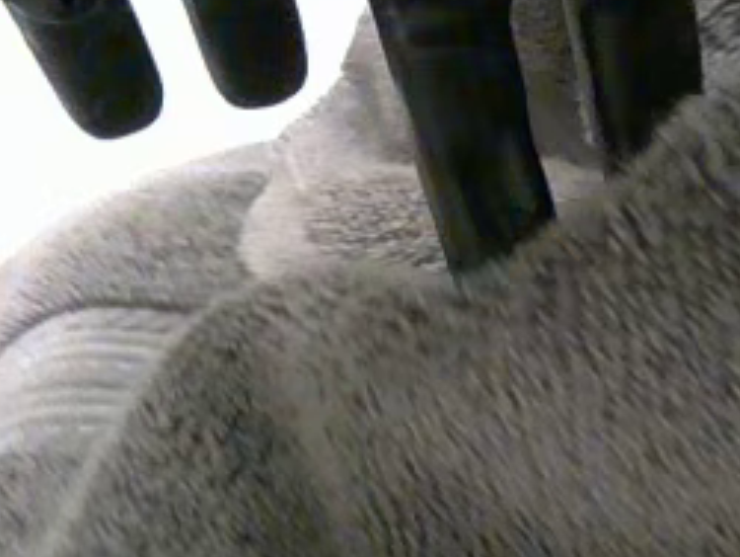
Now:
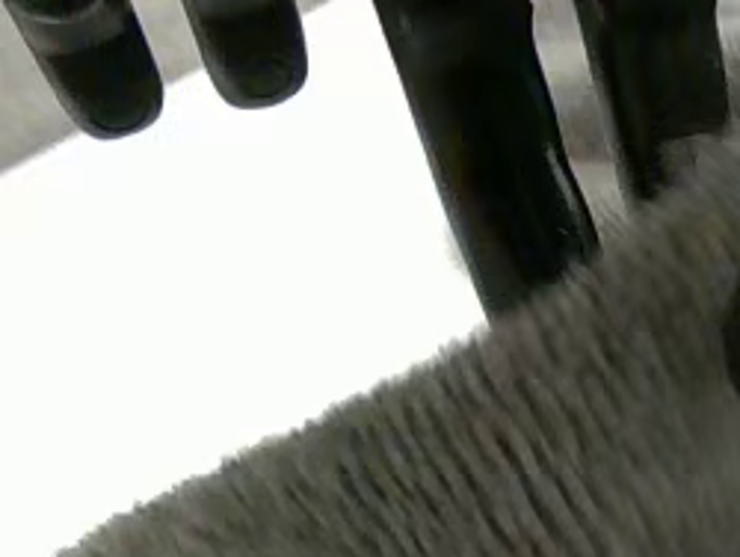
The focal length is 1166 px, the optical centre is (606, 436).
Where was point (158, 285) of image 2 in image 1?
out of view
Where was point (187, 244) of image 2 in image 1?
out of view
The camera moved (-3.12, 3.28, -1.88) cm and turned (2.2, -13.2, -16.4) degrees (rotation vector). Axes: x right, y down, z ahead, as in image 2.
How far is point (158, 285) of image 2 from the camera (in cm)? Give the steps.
Same point in image 1: out of view, so can't triangulate
Depth by eye ≈ 42.6 cm
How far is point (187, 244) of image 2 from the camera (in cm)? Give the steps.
Same point in image 1: out of view, so can't triangulate
Depth by eye ≈ 45.4 cm
